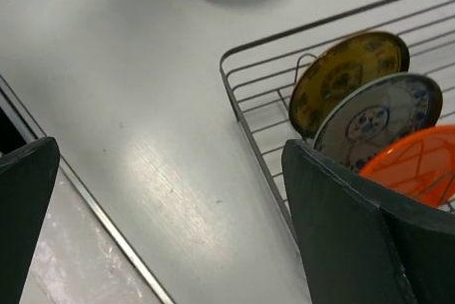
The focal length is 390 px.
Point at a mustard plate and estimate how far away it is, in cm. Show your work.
Position in the image: (347, 82)
Opposite edges: (289, 116), (398, 38)
Span in the image = √((398 - 289)² + (116 - 38)²) = 134 px
True span ≈ 14.3 cm
Depth = focal length · true span / span in the image = 390 · 14.3 / 134 = 41.6 cm
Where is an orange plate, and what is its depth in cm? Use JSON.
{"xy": [426, 159], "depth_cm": 37.0}
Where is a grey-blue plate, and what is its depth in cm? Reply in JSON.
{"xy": [375, 123], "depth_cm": 42.5}
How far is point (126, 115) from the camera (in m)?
0.530
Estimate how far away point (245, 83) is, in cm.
53.9
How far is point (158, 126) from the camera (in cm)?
51.8
